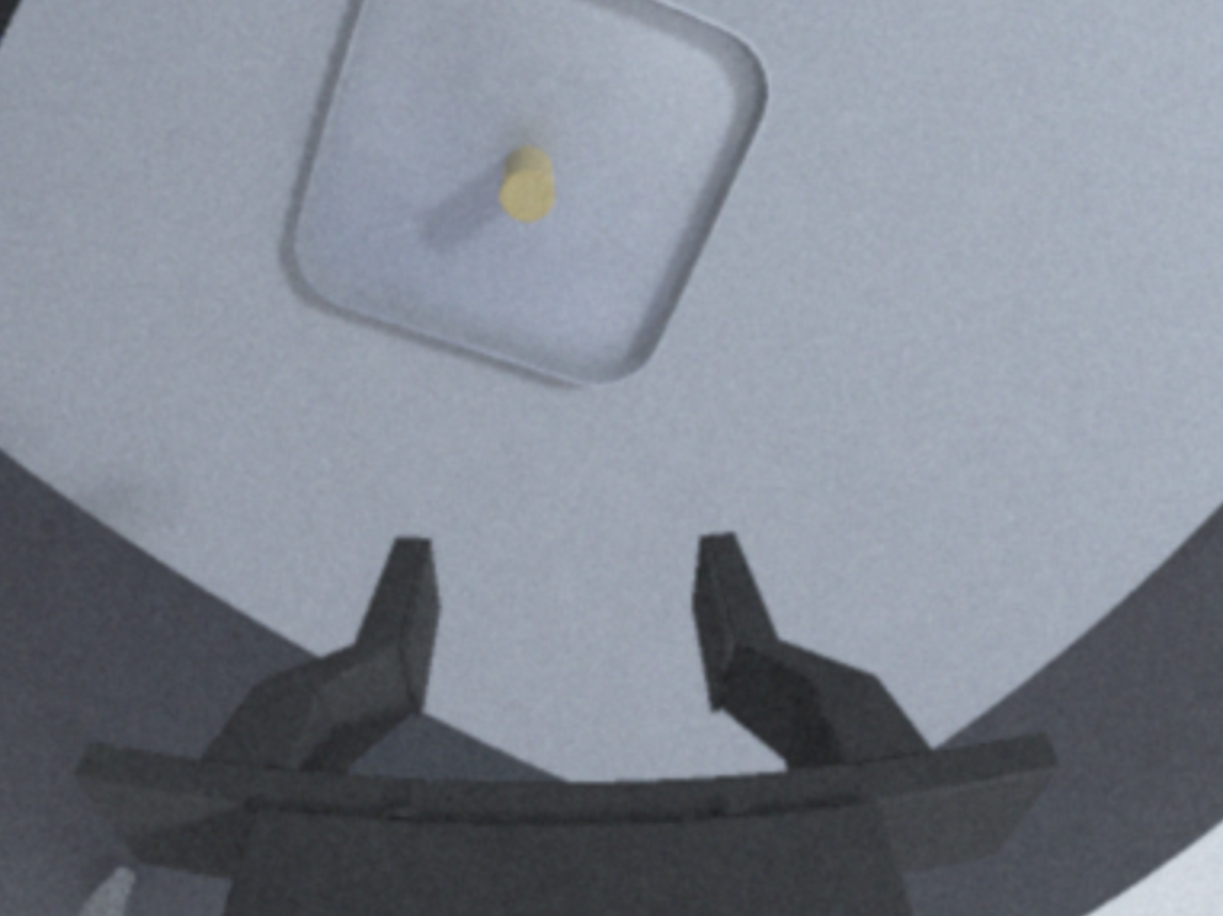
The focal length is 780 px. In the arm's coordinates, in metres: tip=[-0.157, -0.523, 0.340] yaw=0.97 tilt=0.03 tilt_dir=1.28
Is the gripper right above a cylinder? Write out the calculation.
Cylinder: pixel (526, 184)
Going straight down, the gripper lands at: (542, 180)
Error right in the picture ≈ -0.008 m
Error up in the picture ≈ -0.002 m
Picture right, in the arm's axes = (cos(yaw), sin(yaw)) = (cos(0.97), sin(0.97)) = (0.565, 0.825)
Picture up, in the arm's axes = (-sin(yaw), cos(yaw)) = (-0.825, 0.565)
Move = error right * picture right + error up * picture up = -0.008 * (0.565, 0.825) + (-0.002) * (-0.825, 0.565) = (-0.003, -0.008) m
Target = tip + move = (-0.157, -0.523) + (-0.003, -0.008) = (-0.160, -0.531) m
Length of the move = sqrt((-0.003)^2 + (-0.008)^2) = 0.009 m
Lined up (within 0.02 m)? 0.009 < 0.02, so yes
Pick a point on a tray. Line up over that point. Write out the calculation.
Tray: pixel (494, 88)
Going straight down, the gripper lands at: (542, 180)
Error right in the picture ≈ -0.025 m
Error up in the picture ≈ 0.041 m
Picture right, in the arm's axes = (cos(yaw), sin(yaw)) = (cos(0.97), sin(0.97)) = (0.565, 0.825)
Picture up, in the arm's axes = (-sin(yaw), cos(yaw)) = (-0.825, 0.565)
Move = error right * picture right + error up * picture up = -0.025 * (0.565, 0.825) + 0.041 * (-0.825, 0.565) = (-0.048, 0.003) m
Target = tip + move = (-0.157, -0.523) + (-0.048, 0.003) = (-0.205, -0.520) m
Length of the move = sqrt((-0.048)^2 + 0.003^2) = 0.048 m
Lined up already (within 0.02 m)? 0.048 >= 0.02, so no
